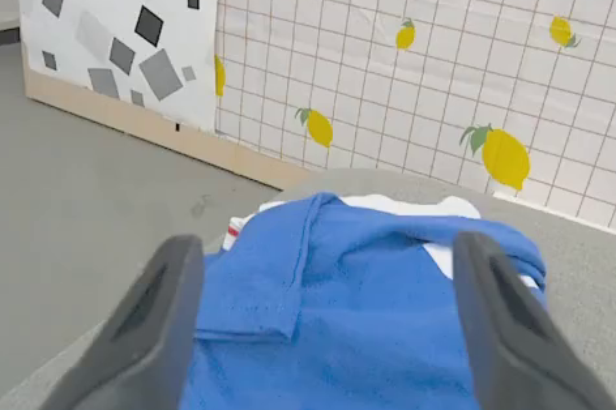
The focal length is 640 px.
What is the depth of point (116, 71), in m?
1.251
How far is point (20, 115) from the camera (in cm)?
142.8
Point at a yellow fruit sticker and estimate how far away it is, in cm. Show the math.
Pixel: (501, 150)
Edge pixels: (464, 134), (527, 172)
Apparent span = √((527 − 464)² + (172 − 134)²) = 74 px
True span ≈ 10.8 cm
Depth = focal length × true span ÷ apparent span = 640 × 10.8 ÷ 74 = 93.4 cm
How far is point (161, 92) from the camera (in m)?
1.219
